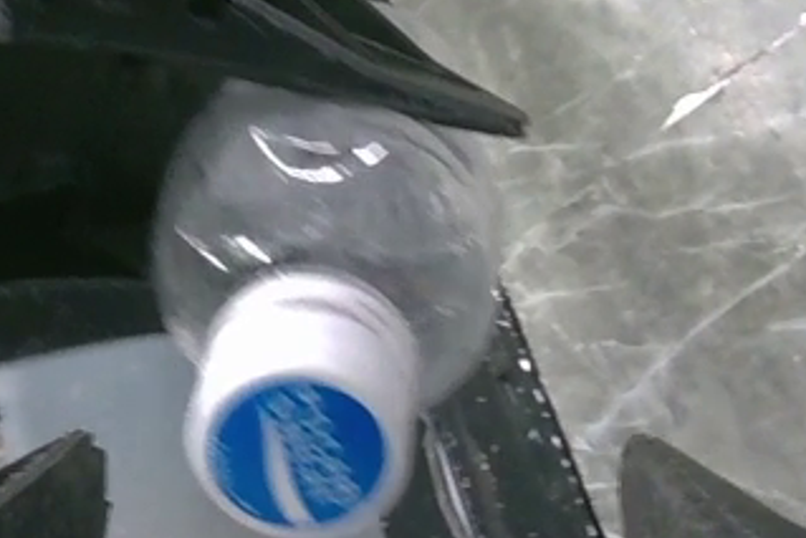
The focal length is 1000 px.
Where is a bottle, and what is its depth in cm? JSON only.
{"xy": [324, 233], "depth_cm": 17.2}
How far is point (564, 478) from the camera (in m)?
0.434
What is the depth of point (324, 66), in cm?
20.6
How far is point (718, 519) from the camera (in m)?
0.104
